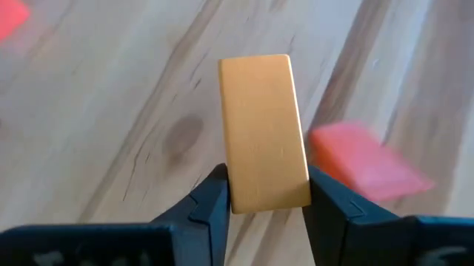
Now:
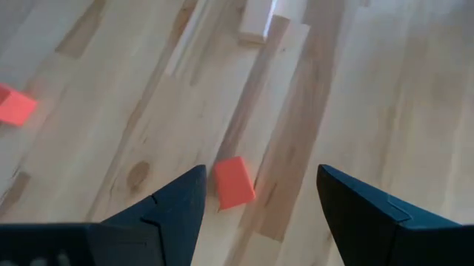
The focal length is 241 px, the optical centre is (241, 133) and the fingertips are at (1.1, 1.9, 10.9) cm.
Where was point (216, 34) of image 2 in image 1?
out of view
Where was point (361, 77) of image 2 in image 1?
out of view
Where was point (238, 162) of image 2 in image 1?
[358, 129]
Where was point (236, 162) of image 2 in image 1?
[354, 128]
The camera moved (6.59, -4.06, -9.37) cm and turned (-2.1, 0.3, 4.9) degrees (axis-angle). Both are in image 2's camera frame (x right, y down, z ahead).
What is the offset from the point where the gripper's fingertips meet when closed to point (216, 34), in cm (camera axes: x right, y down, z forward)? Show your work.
In image 1: out of view, so can't triangulate
Depth ≈ 26.7 cm
Right of the camera = (x - centre x) × depth / focal length = (216 - 241) × 26.7 / 241 = -2.8 cm
Down from the camera = (y - centre y) × depth / focal length = (34 - 133) × 26.7 / 241 = -11.0 cm
Offset = (right, down, depth) - fingertips = (-2.8, -11.0, 26.7) - (1.1, 1.9, 10.9) = (-3.9, -12.9, 15.8) cm
If I closed now, would that point be between the fingertips? no
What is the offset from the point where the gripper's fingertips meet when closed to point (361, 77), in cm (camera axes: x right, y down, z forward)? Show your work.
In image 1: out of view, so can't triangulate
Depth ≈ 25.8 cm
Right of the camera = (x - centre x) × depth / focal length = (361 - 241) × 25.8 / 241 = 12.8 cm
Down from the camera = (y - centre y) × depth / focal length = (77 - 133) × 25.8 / 241 = -6.0 cm
Offset = (right, down, depth) - fingertips = (12.8, -6.0, 25.8) - (1.1, 1.9, 10.9) = (11.7, -7.9, 14.9) cm
If I closed now, would that point be between the fingertips? no
